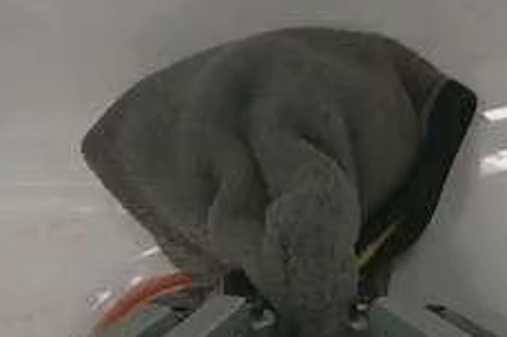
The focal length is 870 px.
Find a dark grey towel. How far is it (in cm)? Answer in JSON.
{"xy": [275, 149], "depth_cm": 20.6}
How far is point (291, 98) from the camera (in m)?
0.217
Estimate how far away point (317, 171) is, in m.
0.199
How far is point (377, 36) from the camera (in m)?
0.244
